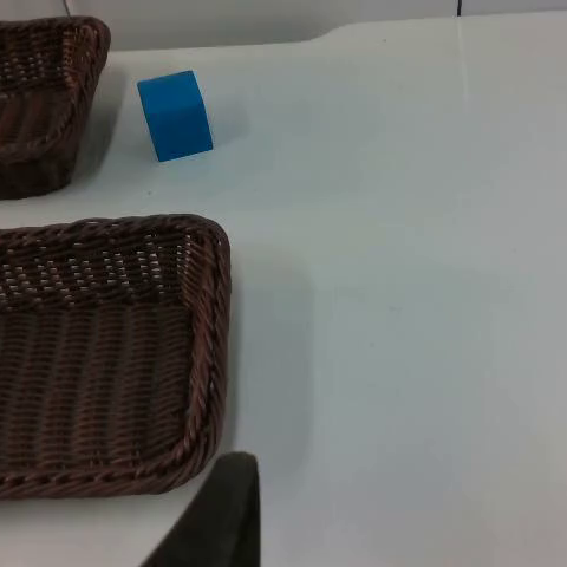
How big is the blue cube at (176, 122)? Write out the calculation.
Real size ≈ 6.7 cm
Edge pixels: (165, 75), (185, 155)
Size in the image = √((185 − 165)² + (155 − 75)²) = 82 px
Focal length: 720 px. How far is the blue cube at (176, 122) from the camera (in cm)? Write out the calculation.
Depth = focal length × real size / size in the image = 720 × 6.7 / 82 = 58.8 cm
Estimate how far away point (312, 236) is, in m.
0.55
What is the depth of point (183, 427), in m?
0.43
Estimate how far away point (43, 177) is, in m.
0.58
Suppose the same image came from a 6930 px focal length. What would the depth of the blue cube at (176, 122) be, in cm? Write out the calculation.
Depth = focal length × real size / size in the image = 6930 × 6.7 / 82 = 566.2 cm
